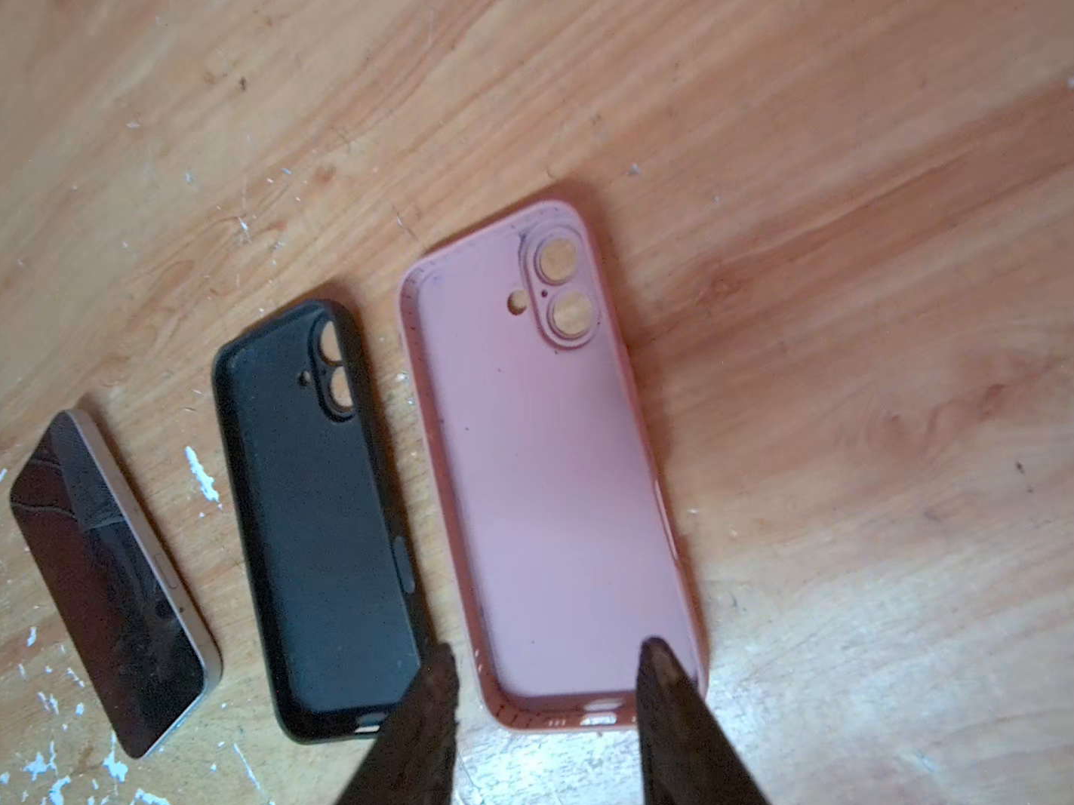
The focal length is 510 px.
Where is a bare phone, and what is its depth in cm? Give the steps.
Location: (109, 591)
Endpoints: (46, 431), (180, 721)
Apparent size = sqrt((180 - 46)^2 + (721 - 431)^2) = 319 px
Actual size: about 14.6 cm
Distance from the camera = focal length * actual size / apparent size = 510 * 14.6 / 319 = 23.3 cm
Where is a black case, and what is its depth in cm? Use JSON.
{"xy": [320, 487], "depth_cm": 19.7}
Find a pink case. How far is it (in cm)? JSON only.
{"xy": [546, 449], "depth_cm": 16.8}
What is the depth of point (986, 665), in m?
0.13
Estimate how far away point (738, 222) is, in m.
0.15
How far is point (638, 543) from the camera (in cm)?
15.7
